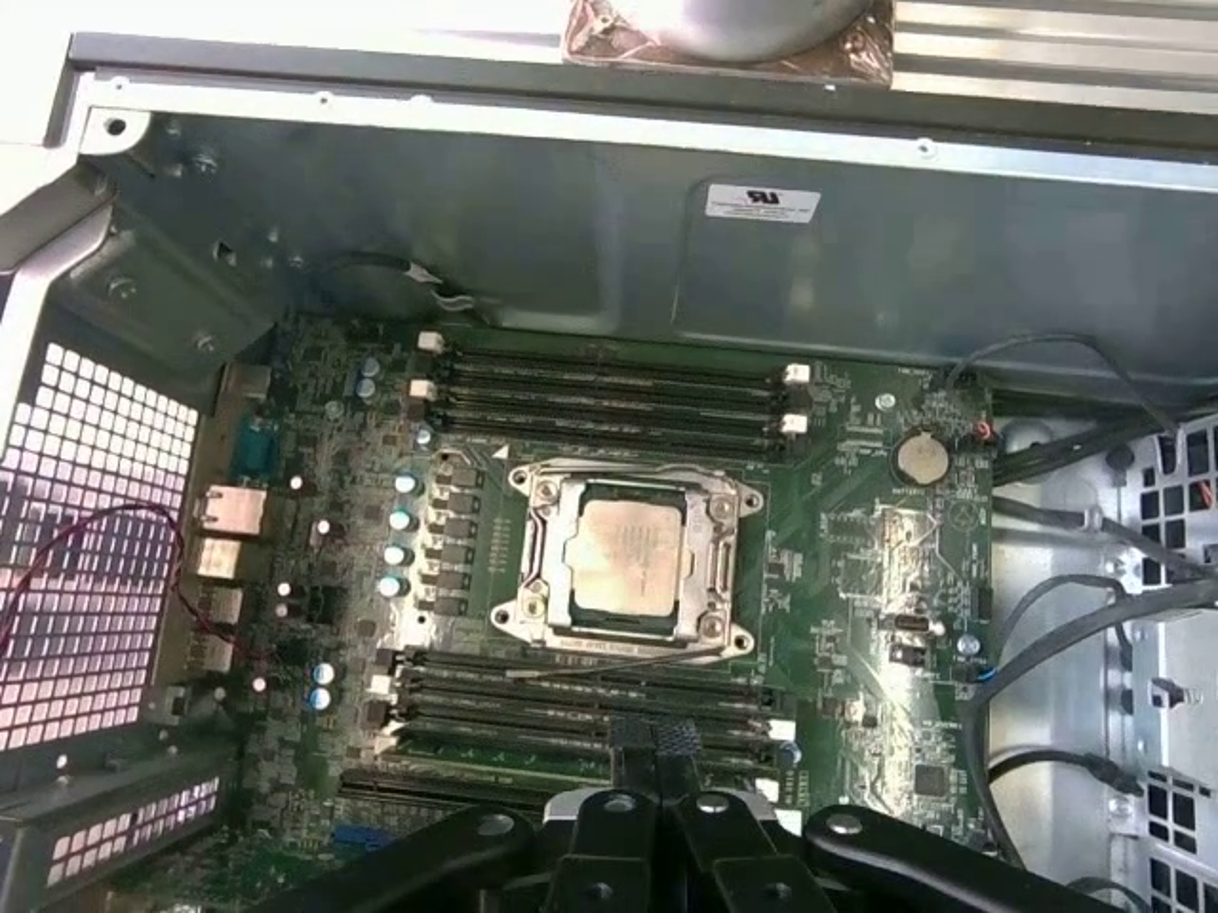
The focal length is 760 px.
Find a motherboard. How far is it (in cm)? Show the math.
Location: (539, 537)
Edge pixels: (243, 608), (985, 631)
Apparent size = sqrt((985 - 243)^2 + (631 - 608)^2) = 742 px
Physical size: about 29.4 cm
Depth = focal length * physical size / apparent size = 760 * 29.4 / 742 = 30.1 cm
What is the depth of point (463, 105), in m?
0.175
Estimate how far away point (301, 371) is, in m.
0.324
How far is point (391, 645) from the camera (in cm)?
30.0
